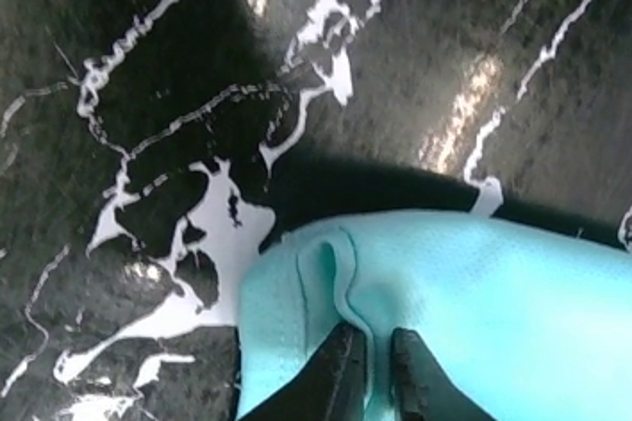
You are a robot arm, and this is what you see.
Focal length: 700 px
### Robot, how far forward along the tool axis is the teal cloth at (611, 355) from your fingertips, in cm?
Approx. 3cm.

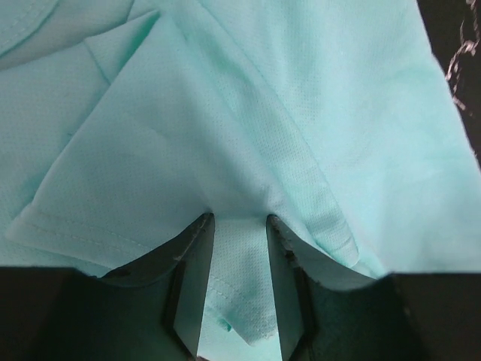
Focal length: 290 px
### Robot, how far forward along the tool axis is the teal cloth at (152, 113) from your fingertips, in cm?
Approx. 2cm.

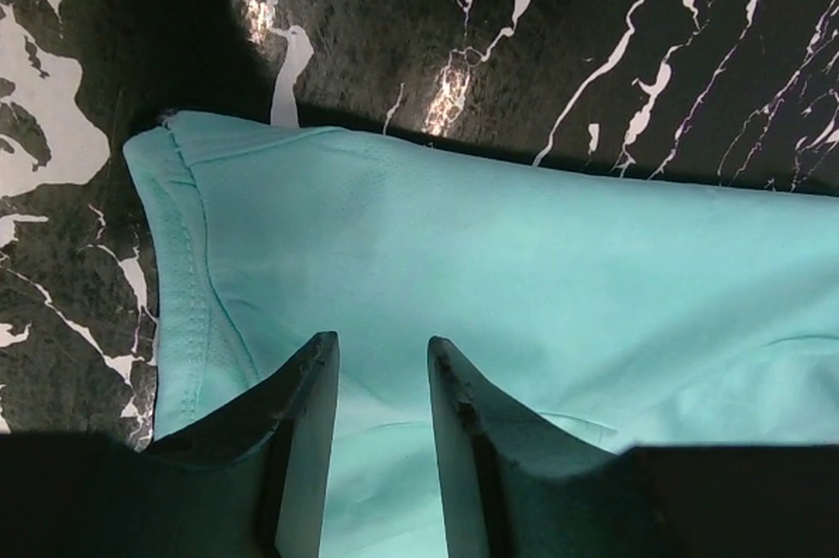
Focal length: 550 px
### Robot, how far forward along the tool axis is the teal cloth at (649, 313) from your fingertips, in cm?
Approx. 7cm.

